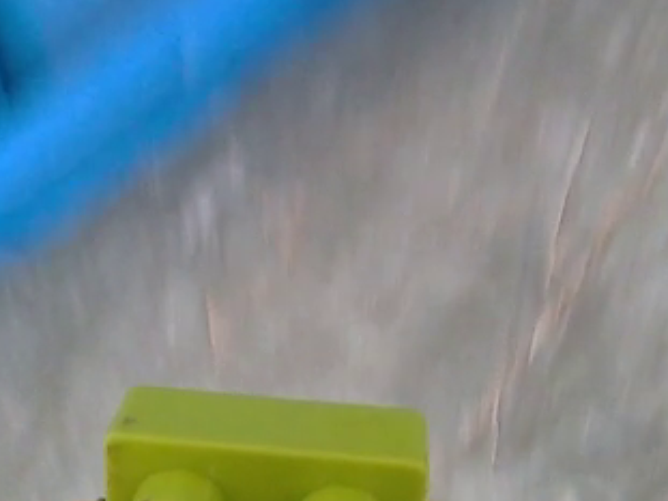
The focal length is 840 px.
Input: Ranking point column 314, row 435 and point column 207, row 158 by distance from the camera, which comes out farther?
Output: Point column 207, row 158
Input: For this image, determine the depth of point column 391, row 46. Report lengths in cm.
Output: 21.8cm
Input: Say the depth of point column 355, row 336. Report lengths in cm.
Output: 22.0cm
Input: How far would I have to move to get from point column 355, row 336 to point column 617, row 142 in a straight line? Report lengths in cm.
Output: 8.0cm
Input: Depth estimate for point column 617, row 142, please. Report lengths in cm.
Output: 20.6cm
